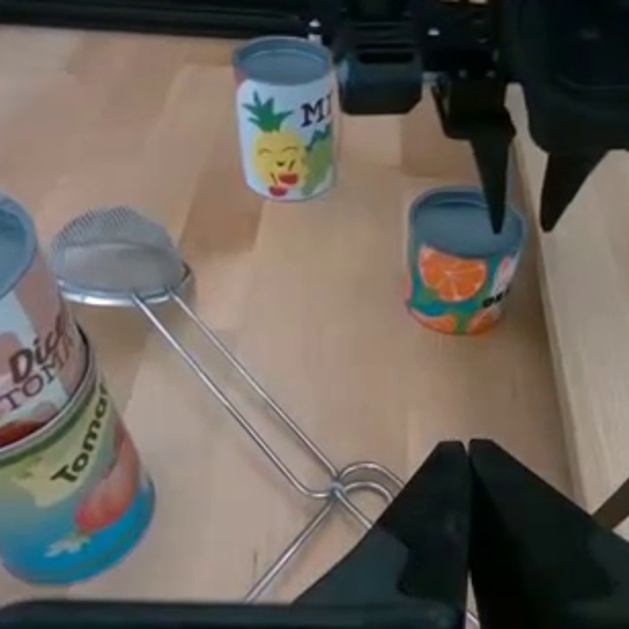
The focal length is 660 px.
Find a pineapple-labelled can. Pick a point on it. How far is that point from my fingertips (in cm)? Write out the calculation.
Where the fingertips would meet: at (461, 464), depth ≈ 11.0 cm
Pineapple-labelled can: at (282, 119), depth ≈ 40.8 cm
Ahead = object depth − fingertip depth = 40.8 − 11.0 = 29.8 cm
Right of the fingertips ≈ -8.3 cm
Down from the fingertips ≈ -16.1 cm
Total distance = √(ahead² + right² + down²) = √(29.8² + (-8.3)² + (-16.1)²) = 34.9 cm
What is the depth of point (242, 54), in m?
0.41
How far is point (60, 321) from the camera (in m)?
0.21
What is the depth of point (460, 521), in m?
0.08
